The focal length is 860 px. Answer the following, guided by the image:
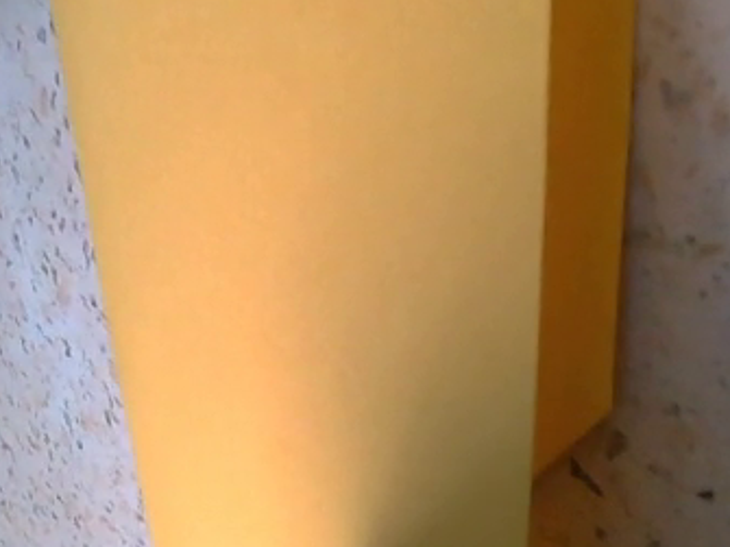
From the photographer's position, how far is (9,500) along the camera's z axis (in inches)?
8.82

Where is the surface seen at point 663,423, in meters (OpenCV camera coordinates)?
(0.025, 0.013, 0.070)

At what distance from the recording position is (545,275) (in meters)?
0.065

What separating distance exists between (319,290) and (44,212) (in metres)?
0.091

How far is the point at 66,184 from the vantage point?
0.151 m

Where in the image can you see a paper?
[314, 245]

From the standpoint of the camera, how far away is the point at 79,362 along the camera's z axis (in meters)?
0.165

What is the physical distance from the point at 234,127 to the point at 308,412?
3.3 centimetres

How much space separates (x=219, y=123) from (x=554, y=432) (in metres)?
0.053

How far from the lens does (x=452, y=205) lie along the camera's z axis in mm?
71

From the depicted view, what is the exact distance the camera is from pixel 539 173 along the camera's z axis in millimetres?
63

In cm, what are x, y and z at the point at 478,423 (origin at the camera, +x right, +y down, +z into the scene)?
(1.0, 1.3, 7.2)

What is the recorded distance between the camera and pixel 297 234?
3.56 inches

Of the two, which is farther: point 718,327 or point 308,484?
point 308,484

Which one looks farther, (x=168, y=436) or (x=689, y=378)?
(x=168, y=436)

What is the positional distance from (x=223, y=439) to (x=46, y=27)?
0.075 metres

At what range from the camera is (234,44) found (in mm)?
93

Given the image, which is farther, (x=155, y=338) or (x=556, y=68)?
(x=155, y=338)
